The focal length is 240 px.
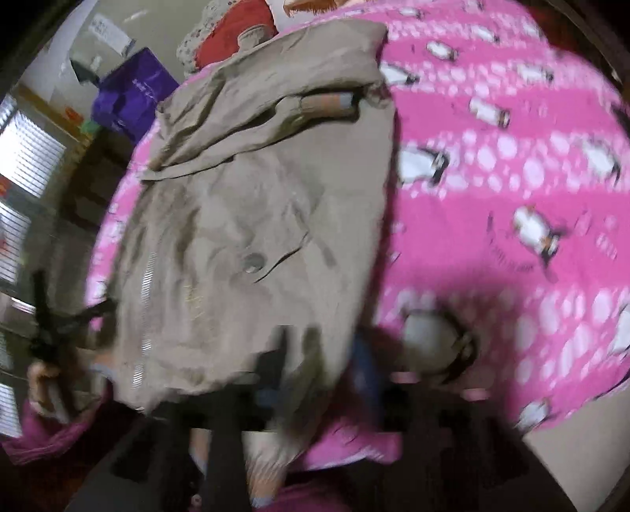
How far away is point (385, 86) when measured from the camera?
7.54 inches

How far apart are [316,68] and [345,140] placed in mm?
91

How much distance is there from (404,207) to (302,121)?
132 mm

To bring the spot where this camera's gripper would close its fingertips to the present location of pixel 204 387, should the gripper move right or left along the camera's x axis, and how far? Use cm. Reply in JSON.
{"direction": "left", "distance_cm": 9.1}

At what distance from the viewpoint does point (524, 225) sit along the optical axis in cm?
12.6

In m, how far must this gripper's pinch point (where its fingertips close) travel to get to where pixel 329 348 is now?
0.013

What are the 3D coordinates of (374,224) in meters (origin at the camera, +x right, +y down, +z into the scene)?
(0.035, -0.029, 0.151)

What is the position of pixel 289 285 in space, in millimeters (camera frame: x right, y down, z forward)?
(-21, 11, 166)

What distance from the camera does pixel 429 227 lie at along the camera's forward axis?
154 mm

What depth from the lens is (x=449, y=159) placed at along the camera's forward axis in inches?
6.31

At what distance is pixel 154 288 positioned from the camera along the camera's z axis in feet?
0.635

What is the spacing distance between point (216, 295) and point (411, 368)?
6.01 inches

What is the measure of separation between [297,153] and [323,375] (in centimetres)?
18.4

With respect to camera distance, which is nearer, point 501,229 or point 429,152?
point 501,229

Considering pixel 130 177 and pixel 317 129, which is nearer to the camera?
pixel 317 129

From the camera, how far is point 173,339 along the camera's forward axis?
0.182 meters

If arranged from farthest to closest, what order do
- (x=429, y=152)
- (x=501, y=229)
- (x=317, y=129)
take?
1. (x=317, y=129)
2. (x=429, y=152)
3. (x=501, y=229)

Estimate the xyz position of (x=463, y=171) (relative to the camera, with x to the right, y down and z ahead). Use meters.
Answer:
(0.113, -0.077, 0.154)

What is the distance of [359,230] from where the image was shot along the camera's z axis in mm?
155

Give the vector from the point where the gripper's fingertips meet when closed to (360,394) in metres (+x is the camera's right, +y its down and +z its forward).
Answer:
(0.025, 0.045, 0.012)

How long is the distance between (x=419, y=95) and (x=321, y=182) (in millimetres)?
150

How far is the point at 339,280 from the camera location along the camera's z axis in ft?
0.489

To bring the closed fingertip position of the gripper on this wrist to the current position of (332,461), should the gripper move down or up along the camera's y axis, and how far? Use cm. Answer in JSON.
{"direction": "down", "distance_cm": 9.9}

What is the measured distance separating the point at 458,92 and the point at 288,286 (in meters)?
0.263

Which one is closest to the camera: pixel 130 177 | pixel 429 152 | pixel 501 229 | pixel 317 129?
pixel 501 229

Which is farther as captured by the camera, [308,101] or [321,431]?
[308,101]

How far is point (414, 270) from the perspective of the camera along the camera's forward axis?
0.149 meters
